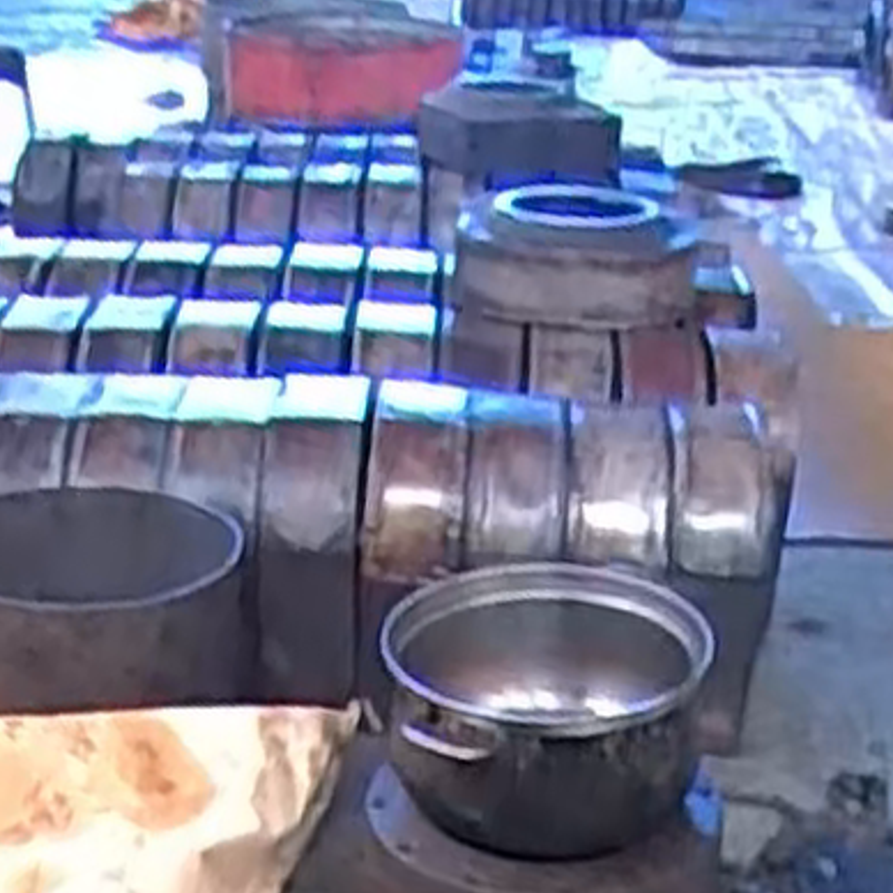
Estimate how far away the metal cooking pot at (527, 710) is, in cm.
116.8
